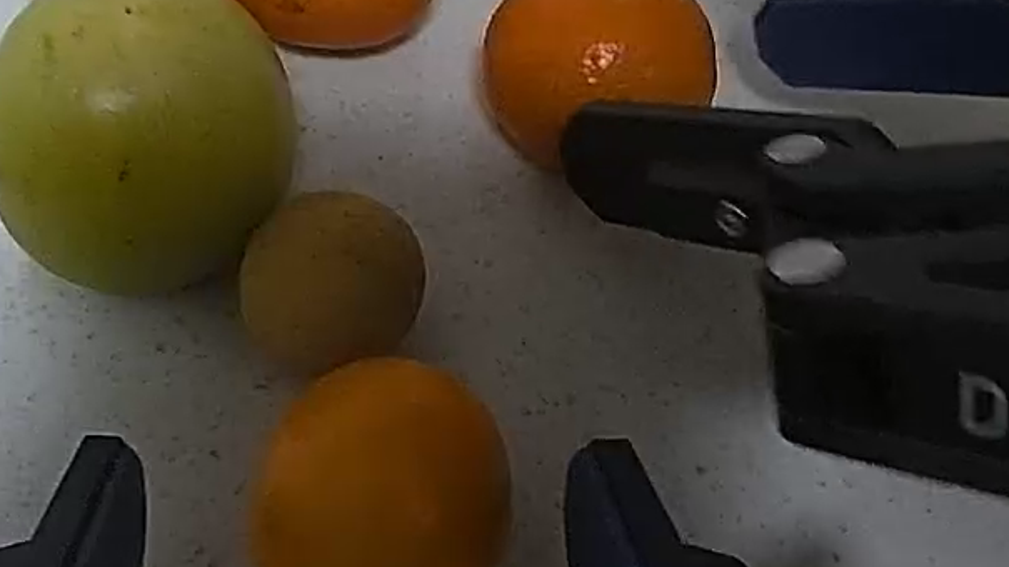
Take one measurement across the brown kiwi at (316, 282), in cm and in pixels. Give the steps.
Physical size: about 2.7 cm
Edge pixels: (238, 305), (422, 252)
Size in pixels = sqrt((422 - 238)^2 + (305 - 252)^2) = 191 px
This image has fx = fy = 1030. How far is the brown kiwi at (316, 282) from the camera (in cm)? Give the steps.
Depth = focal length * physical size / size in pixels = 1030 * 2.7 / 191 = 14.6 cm
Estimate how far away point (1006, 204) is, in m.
0.086
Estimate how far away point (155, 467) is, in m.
0.141
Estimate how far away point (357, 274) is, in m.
0.140
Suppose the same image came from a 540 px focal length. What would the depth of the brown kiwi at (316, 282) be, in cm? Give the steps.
Depth = focal length * physical size / size in pixels = 540 * 2.7 / 191 = 7.6 cm
